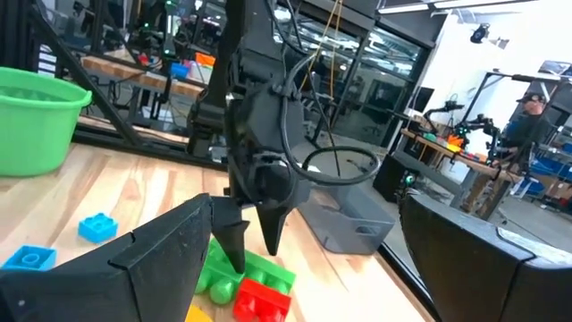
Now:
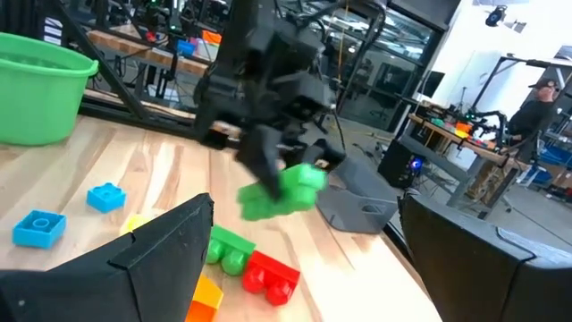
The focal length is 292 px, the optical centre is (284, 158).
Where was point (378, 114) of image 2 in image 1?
[371, 129]
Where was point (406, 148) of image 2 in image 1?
[399, 162]
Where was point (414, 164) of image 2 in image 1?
[408, 178]
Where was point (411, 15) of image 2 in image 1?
[399, 34]
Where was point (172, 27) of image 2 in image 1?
[166, 51]
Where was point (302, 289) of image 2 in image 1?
[296, 316]
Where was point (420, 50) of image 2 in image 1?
[409, 67]
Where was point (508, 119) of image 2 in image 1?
[500, 132]
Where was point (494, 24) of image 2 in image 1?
[479, 41]
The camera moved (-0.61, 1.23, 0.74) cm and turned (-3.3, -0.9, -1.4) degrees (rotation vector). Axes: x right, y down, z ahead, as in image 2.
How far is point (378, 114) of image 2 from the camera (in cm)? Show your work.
Same point in image 1: (371, 129)
Lens distortion: small
Without the rotation = (371, 129) rotated by (3.3, 0.9, 1.4) degrees = (378, 114)
Parallax in x = 378 - 378 = 0 px, too small to triangulate
Estimated depth ≈ 577.6 cm
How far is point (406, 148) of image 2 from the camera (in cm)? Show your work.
Same point in image 1: (399, 162)
Lens distortion: small
Without the rotation = (399, 162) rotated by (3.3, 0.9, 1.4) degrees = (404, 148)
Parallax in x = 404 - 406 = -2 px, too small to triangulate
Estimated depth ≈ 355.0 cm
